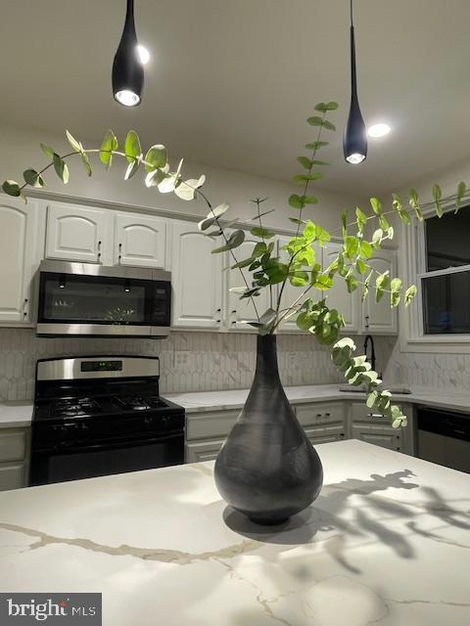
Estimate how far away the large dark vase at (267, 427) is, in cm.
75.5
